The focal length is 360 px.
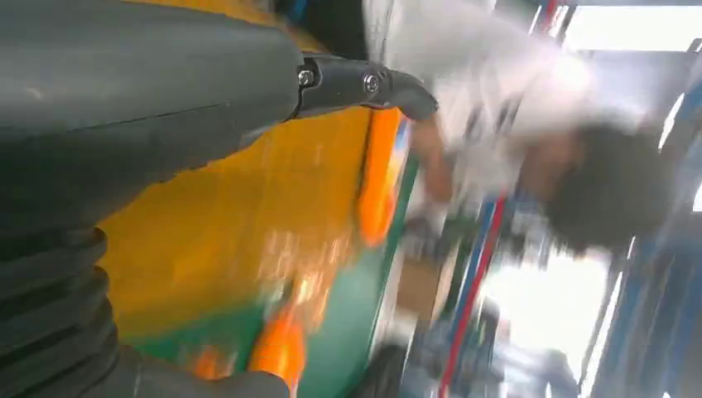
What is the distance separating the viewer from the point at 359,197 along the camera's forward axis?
67.9cm

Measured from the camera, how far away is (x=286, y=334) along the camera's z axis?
509 millimetres

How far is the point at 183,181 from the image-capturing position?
1.064 feet
